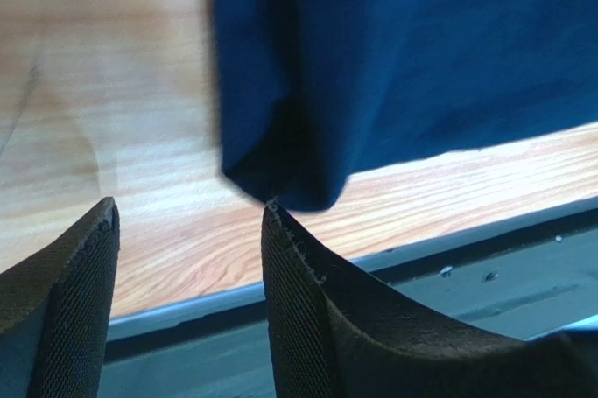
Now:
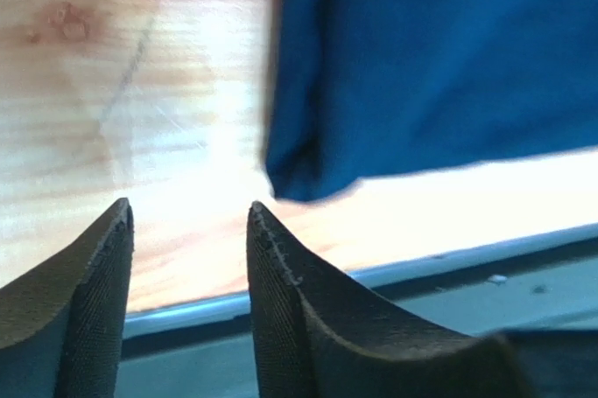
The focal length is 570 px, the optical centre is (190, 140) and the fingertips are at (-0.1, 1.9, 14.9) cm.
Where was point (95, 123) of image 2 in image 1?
out of view
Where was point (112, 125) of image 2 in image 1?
[13, 152]
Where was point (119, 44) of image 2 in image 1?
[10, 70]
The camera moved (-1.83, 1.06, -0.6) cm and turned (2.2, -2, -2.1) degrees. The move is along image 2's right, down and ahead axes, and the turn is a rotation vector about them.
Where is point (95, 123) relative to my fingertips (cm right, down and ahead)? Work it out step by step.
Match in image 1: out of view, so can't triangulate
Depth ≈ 14.5 cm
Right of the camera = (x - centre x) * depth / focal length = (95 - 190) * 14.5 / 570 = -2.4 cm
Down from the camera = (y - centre y) * depth / focal length = (123 - 140) * 14.5 / 570 = -0.4 cm
Offset = (right, down, depth) - fingertips = (-2.4, -0.4, 14.5) - (-0.1, 1.9, 14.9) = (-2.3, -2.3, -0.4) cm
Would the fingertips close on that exact spot? no
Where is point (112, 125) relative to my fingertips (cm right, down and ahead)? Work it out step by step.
Match in image 1: (13, 152)
Lens distortion: small
Without the rotation = (13, 152) rotated by (-2.2, 2, 2.1) degrees = (34, 168)
Shift in x = 34 - 112 = -78 px
Pixels from centre = 34 - 190 = -156 px
Depth = (focal length * move right - pixels from centre * move ahead) / shift = (570 * (-1.83) - (-156) * (-0.6)) / (-78) = (-1043.1 - 93.6) / (-78) = -1136.7 / (-78) = 14.6 cm
Right of the camera = (x - centre x) * depth / focal length = (112 - 190) * 14.6 / 570 = -2.0 cm
Down from the camera = (y - centre y) * depth / focal length = (125 - 140) * 14.6 / 570 = -0.4 cm
Offset = (right, down, depth) - fingertips = (-2.0, -0.4, 14.6) - (-0.1, 1.9, 14.9) = (-1.9, -2.3, -0.3) cm
Would the fingertips close on that exact spot? maybe
